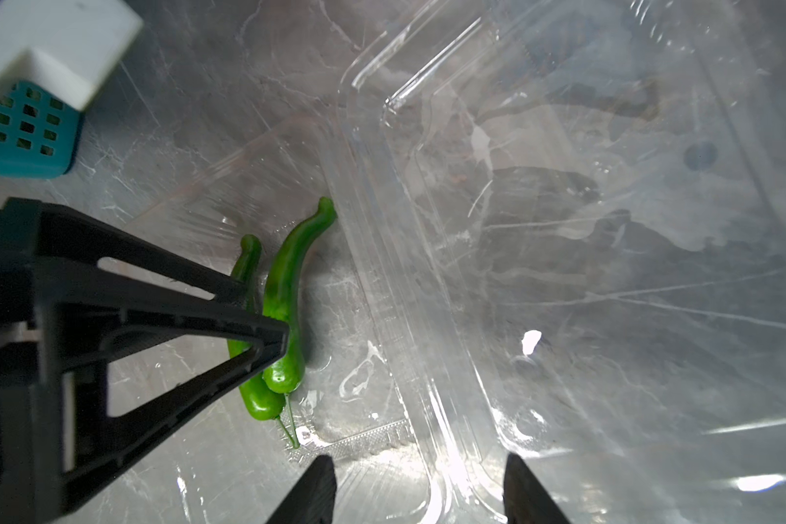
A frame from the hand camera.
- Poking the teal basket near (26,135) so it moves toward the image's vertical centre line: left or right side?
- Left.
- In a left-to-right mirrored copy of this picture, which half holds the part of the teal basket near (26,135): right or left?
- Right.
